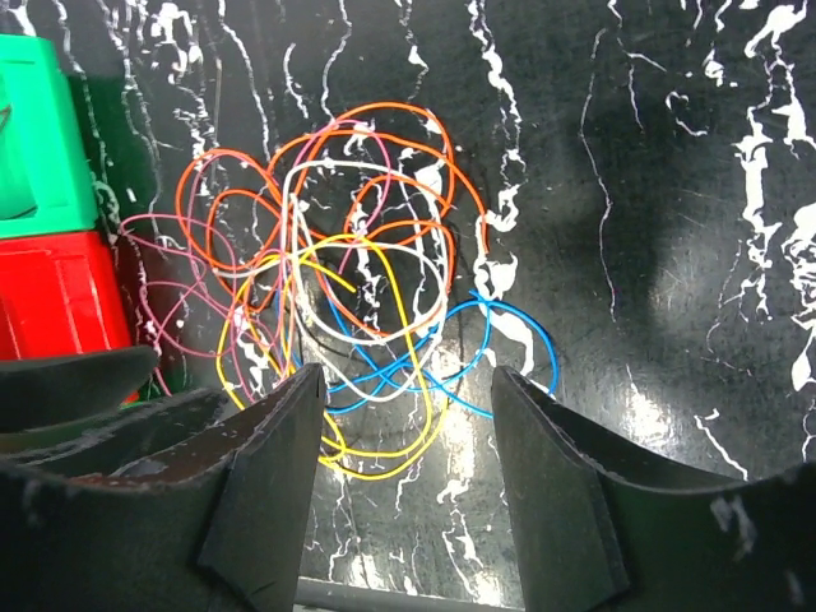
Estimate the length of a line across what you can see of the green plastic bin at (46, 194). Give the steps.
Physical span ≈ 12.0 cm
Opposite edges: (49, 42), (49, 232)
Apparent span = 232 - 42 = 190 px
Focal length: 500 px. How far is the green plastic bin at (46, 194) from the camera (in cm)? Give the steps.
Depth = focal length · physical span / apparent span = 500 · 12.0 / 190 = 31.6 cm
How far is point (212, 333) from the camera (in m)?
0.343
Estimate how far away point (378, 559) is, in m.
0.328
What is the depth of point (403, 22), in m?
0.250
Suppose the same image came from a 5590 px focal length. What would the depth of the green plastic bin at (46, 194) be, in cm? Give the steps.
Depth = focal length · physical span / apparent span = 5590 · 12.0 / 190 = 353.1 cm
